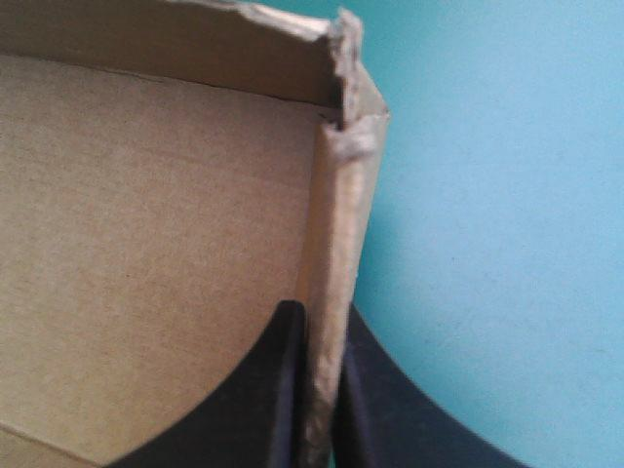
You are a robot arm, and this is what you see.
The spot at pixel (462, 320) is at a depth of 20 cm.
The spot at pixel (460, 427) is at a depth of 7 cm.
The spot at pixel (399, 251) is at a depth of 21 cm.
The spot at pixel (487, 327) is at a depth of 20 cm.
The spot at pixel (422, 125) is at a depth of 22 cm.
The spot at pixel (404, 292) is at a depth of 21 cm.
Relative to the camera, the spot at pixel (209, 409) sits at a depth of 7 cm.
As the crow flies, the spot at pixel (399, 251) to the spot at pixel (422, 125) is 6 cm.
